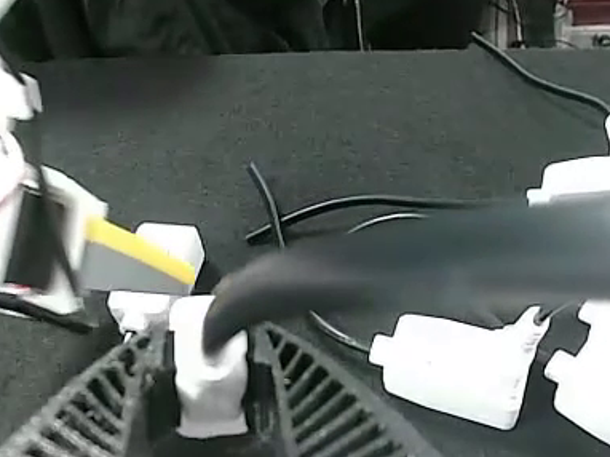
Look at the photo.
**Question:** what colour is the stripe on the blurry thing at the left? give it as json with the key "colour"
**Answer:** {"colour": "yellow"}

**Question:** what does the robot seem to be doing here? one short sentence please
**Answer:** it seems to be handling a white part attached to a thick black tube or cable.

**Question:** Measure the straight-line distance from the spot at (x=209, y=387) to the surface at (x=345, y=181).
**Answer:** 9.5 inches

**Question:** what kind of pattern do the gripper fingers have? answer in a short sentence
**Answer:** they have a row of ribs with open slots between them.

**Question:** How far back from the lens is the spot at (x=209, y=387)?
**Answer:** 4.6 inches

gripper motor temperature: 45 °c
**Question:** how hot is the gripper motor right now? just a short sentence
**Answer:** the gripper motor is at 45 °c.

